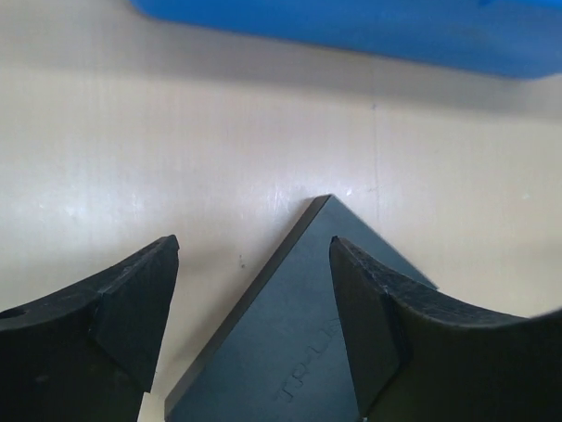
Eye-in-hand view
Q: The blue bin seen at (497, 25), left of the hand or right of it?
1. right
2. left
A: 1.
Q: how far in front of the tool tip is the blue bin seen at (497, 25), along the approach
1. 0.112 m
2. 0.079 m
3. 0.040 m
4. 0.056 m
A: 1.
